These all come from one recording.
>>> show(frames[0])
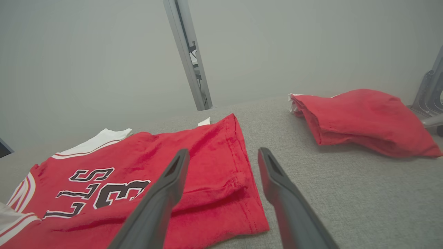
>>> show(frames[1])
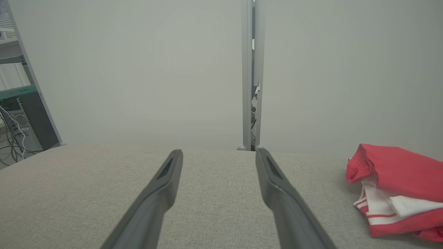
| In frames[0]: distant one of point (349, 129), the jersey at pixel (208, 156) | the jersey at pixel (208, 156) |
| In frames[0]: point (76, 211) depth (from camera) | 22.6 cm |
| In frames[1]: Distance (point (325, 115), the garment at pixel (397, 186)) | 47.5 cm |
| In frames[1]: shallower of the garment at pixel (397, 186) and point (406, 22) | the garment at pixel (397, 186) |
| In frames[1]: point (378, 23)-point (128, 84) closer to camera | point (378, 23) |
